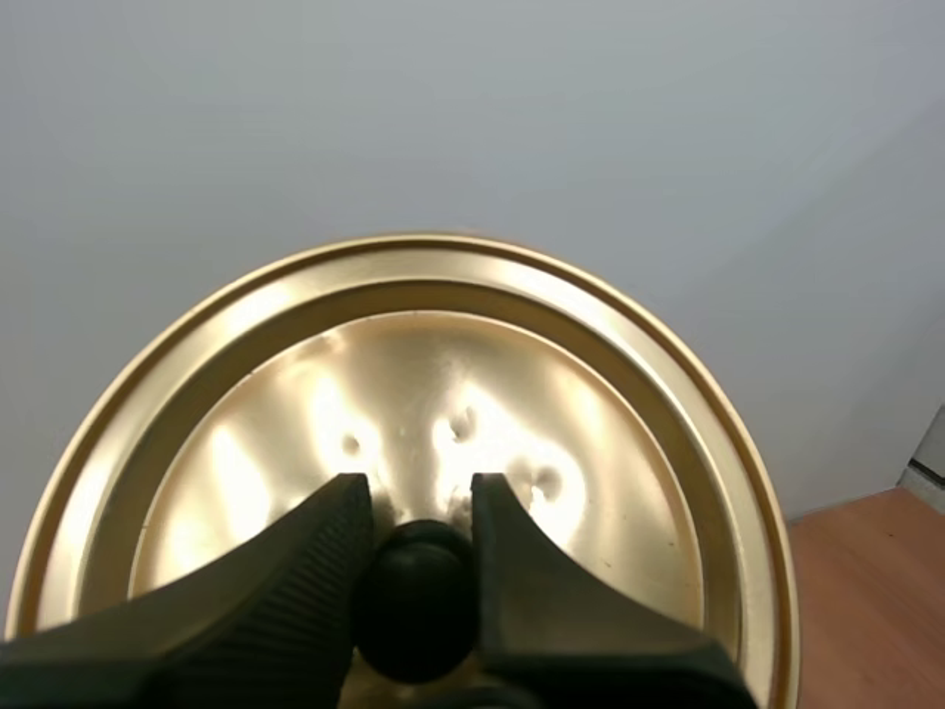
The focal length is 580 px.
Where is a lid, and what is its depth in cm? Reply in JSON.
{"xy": [591, 415], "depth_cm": 14.6}
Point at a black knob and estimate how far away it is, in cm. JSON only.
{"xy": [417, 598], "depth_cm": 11.2}
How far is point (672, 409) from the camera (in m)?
0.14
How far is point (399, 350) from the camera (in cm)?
14.8
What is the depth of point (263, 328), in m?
0.14
